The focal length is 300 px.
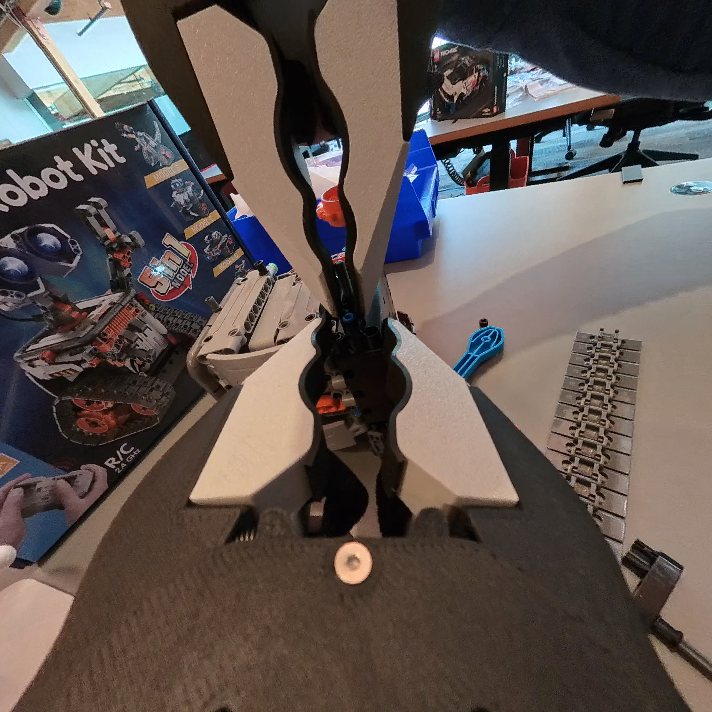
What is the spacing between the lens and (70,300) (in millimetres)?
227

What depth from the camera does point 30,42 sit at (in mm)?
4448

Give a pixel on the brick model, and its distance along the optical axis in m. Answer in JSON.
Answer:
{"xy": [262, 319], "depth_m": 0.175}

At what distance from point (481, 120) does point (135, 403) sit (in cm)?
158.6

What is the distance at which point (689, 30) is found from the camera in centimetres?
15.2

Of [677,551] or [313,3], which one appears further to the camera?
[677,551]

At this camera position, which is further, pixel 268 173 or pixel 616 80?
pixel 616 80

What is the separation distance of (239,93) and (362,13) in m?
0.042

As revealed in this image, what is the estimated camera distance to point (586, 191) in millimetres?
382

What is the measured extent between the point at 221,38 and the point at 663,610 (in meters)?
0.264

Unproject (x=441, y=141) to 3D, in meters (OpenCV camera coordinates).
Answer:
(0.371, -0.937, 1.303)

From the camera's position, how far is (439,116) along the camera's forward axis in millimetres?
1471

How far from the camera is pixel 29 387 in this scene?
0.214 m

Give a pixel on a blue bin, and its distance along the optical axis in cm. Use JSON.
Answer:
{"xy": [416, 216], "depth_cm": 34.3}

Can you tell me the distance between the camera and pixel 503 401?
214 millimetres

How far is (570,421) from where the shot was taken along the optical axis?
19.0 cm

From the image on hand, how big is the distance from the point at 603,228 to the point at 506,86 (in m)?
1.295

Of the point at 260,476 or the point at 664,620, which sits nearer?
the point at 260,476

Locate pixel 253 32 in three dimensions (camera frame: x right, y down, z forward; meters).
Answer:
(-0.029, -0.093, 0.086)
